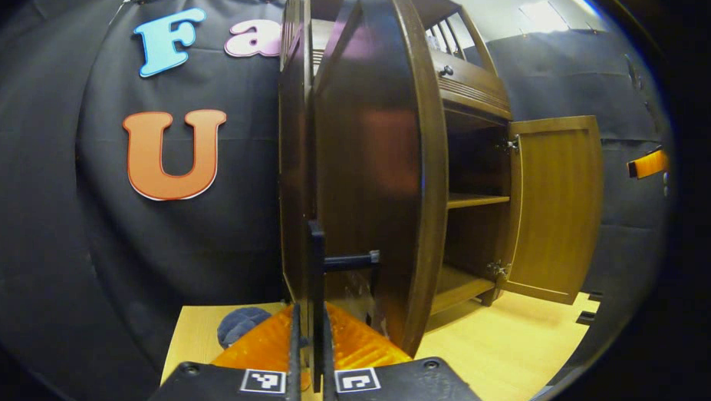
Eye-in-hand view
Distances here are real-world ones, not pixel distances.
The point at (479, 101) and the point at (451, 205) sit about 27.1 centimeters from each other.
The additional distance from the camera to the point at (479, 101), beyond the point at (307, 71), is 14.9 centimeters.
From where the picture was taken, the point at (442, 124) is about 10.5 centimeters away.
